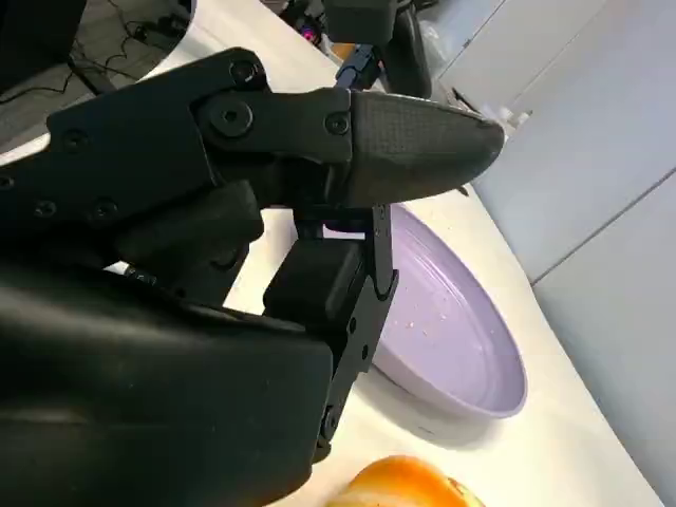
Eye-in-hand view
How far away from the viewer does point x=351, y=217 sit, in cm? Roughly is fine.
Around 11 cm

